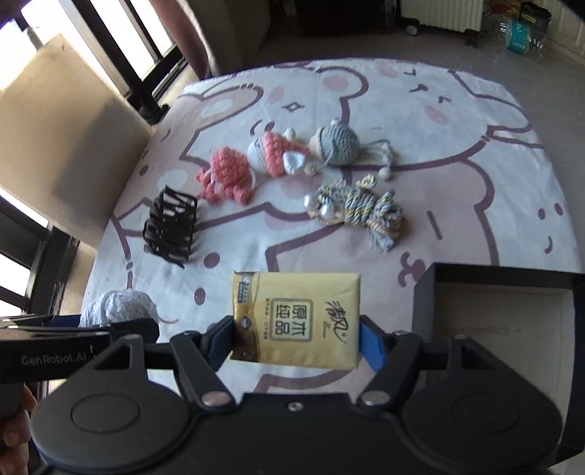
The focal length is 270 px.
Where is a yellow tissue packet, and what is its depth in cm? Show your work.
Location: (293, 319)
Endpoints: (234, 318), (358, 321)
Size in the image = sqrt((358 - 234)^2 + (321 - 318)^2) = 124 px
Real size: about 6.0 cm
Depth = focal length * real size / size in the image = 270 * 6.0 / 124 = 13.1 cm
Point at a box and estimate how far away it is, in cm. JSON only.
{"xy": [523, 314], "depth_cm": 19.9}
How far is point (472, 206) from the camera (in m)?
0.26
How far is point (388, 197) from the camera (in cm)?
23.1
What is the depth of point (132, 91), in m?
0.48
